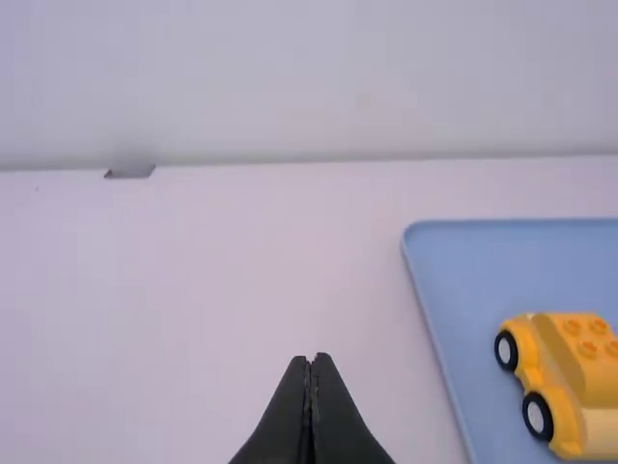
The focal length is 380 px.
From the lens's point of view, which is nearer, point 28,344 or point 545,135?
point 28,344

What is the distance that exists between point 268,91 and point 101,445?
432 millimetres

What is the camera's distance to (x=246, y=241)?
1.332 ft

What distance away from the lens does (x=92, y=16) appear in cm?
45.3

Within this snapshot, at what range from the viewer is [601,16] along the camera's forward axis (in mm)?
462

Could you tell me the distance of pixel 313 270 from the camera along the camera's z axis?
37.1 centimetres

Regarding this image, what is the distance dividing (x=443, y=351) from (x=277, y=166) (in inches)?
13.62

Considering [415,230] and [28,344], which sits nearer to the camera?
[28,344]

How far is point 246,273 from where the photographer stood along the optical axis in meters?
0.368

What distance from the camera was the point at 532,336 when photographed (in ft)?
0.829

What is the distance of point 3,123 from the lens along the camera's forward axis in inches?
20.86

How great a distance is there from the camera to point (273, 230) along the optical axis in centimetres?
42.1

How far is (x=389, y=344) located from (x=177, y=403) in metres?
0.164

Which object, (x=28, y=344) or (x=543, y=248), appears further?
(x=543, y=248)

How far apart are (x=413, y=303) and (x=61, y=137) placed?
0.538 metres

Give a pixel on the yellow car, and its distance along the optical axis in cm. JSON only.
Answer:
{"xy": [570, 376], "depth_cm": 21.8}

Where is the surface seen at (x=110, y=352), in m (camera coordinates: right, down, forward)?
(-0.158, 0.091, 0.297)

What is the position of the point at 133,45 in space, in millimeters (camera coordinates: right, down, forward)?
(-223, -240, 473)
